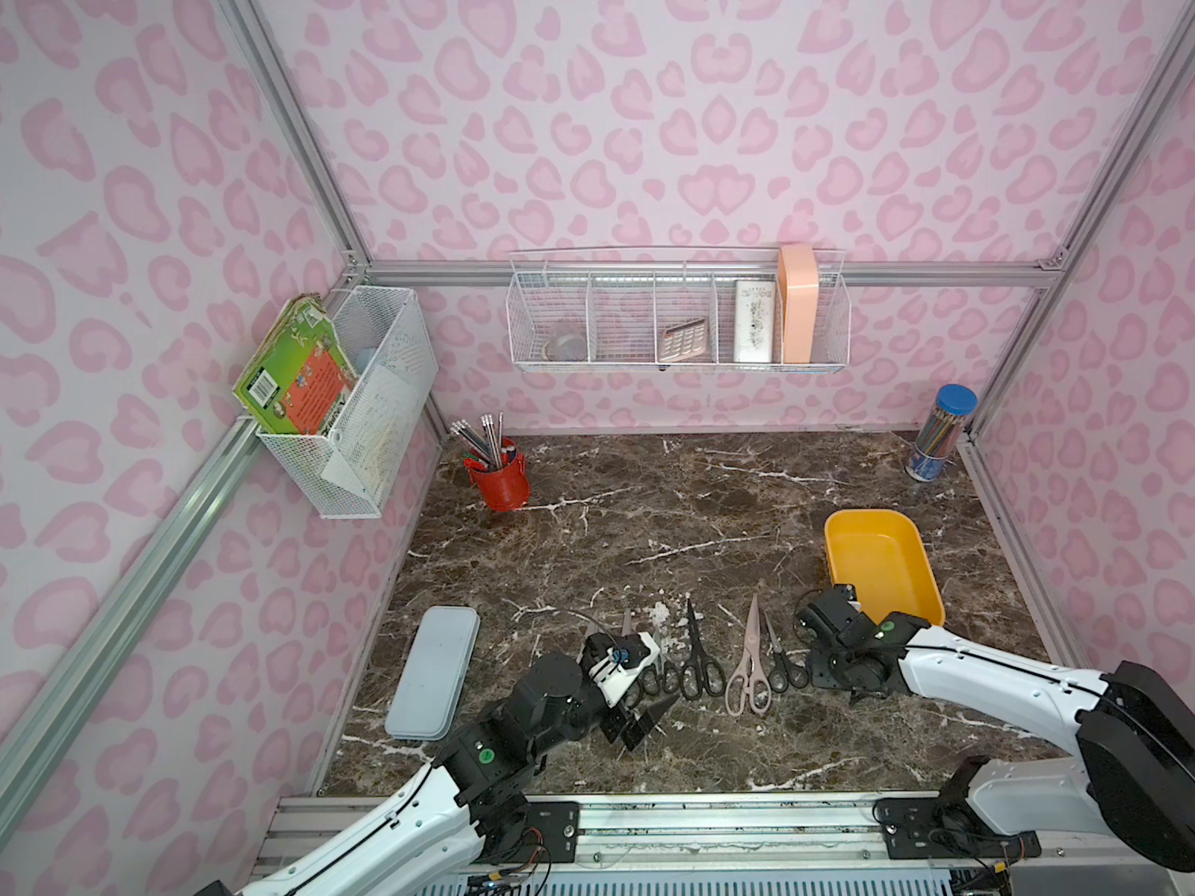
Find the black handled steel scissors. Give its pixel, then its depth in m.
(629, 640), 0.655 m
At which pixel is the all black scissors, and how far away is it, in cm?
(702, 673), 89.2 cm
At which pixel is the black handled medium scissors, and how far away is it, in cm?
(784, 673), 89.2 cm
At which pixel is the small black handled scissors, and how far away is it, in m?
(658, 678), 0.890 m
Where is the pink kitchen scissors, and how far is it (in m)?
(749, 682), 0.874 m
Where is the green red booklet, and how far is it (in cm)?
(299, 378), 73.5 cm
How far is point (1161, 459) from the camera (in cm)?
81.1
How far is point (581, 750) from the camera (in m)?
0.823
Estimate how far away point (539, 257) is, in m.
0.969
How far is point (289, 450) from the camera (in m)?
0.715
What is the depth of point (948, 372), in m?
1.161
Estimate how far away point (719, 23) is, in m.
0.732
